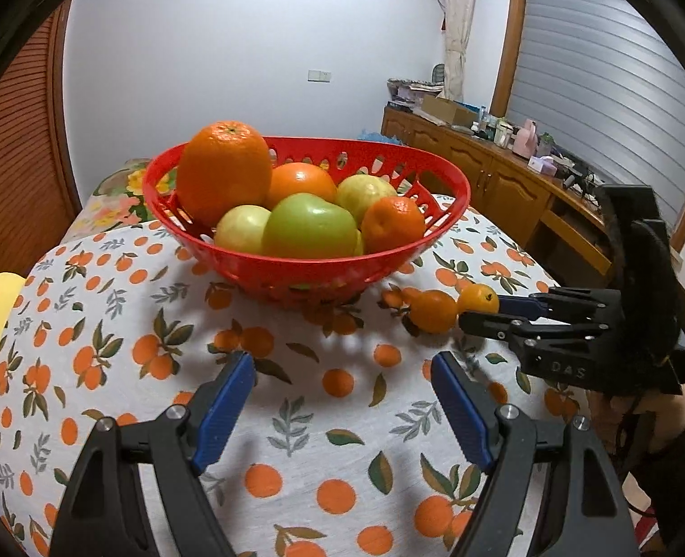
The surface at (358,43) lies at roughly 1522 mm from the camera.
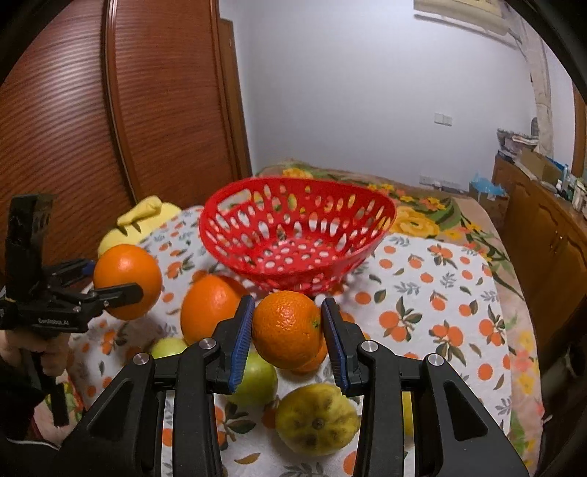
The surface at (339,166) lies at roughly 2104 mm from the camera.
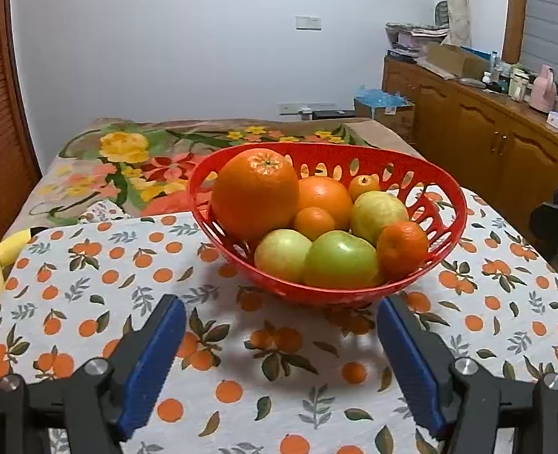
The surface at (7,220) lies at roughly 818 mm from the camera.
